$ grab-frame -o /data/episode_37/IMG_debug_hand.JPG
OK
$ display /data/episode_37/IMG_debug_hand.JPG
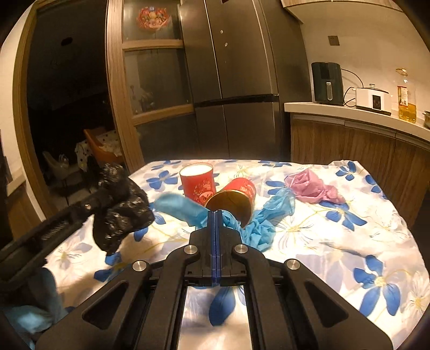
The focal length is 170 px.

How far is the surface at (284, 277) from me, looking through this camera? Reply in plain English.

The surface at (284, 277) lies at roughly 6.3 cm from the camera.

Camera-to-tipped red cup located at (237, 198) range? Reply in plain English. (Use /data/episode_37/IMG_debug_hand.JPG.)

Measured from the camera, the tipped red cup located at (237, 198) is 20.5 cm away.

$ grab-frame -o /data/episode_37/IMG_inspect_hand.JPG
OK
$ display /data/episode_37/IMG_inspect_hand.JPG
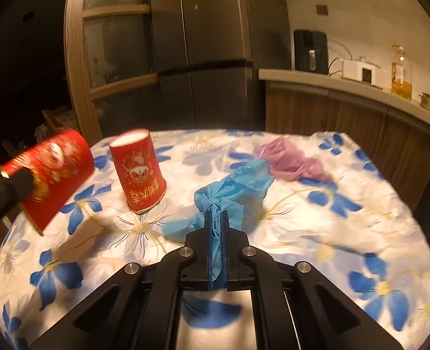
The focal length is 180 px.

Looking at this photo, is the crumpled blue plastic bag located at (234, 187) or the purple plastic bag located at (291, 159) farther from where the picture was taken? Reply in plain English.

In this photo, of the crumpled blue plastic bag located at (234, 187) and the purple plastic bag located at (291, 159), the more distant one is the purple plastic bag.

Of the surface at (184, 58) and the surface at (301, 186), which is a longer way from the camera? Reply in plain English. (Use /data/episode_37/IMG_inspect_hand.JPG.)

Between the surface at (184, 58) and the surface at (301, 186), the more distant from the lens is the surface at (184, 58).

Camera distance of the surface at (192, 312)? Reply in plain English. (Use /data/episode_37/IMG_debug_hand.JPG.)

The distance from the camera to the surface at (192, 312) is 13.3 cm.

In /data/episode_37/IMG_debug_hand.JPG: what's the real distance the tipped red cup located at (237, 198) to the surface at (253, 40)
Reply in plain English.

The straight-line distance between the tipped red cup located at (237, 198) and the surface at (253, 40) is 86.0 cm.

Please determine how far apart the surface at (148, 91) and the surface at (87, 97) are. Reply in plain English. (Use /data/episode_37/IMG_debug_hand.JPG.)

A string stretched from the surface at (148, 91) to the surface at (87, 97) would measure 195.4 cm.

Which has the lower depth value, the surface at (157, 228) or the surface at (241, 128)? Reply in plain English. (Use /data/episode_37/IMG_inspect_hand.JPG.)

Of the surface at (157, 228) and the surface at (241, 128), the camera is closer to the surface at (157, 228).

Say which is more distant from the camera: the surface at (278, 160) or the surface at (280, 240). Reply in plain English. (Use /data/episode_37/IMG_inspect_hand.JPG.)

Of the surface at (278, 160) and the surface at (280, 240), the one sitting further away is the surface at (278, 160).

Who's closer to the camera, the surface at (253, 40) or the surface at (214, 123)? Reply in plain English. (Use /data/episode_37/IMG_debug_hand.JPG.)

Between the surface at (253, 40) and the surface at (214, 123), the one that comes first in depth is the surface at (253, 40).

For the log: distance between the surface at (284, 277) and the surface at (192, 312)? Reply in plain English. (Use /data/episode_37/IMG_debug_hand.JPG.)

The straight-line distance between the surface at (284, 277) and the surface at (192, 312) is 13.3 cm.

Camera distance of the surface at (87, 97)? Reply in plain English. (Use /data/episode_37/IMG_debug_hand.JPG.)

The distance between the lens and the surface at (87, 97) is 193.1 cm.

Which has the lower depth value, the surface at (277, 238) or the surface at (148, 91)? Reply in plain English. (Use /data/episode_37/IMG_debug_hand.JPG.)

The surface at (277, 238) and the surface at (148, 91) differ in depth, and the closer of them is the surface at (277, 238).

